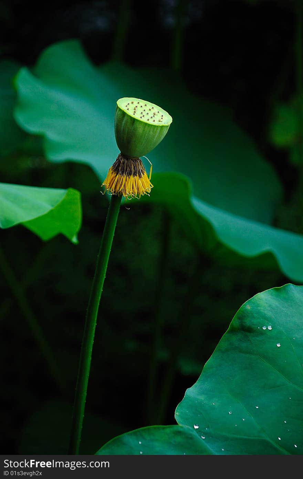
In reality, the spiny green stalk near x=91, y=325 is 0.009 m wide.
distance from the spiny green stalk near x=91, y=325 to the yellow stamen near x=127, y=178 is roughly 0.139 m
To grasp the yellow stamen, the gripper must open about 0.039 m.
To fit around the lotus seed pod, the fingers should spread 0.048 m.
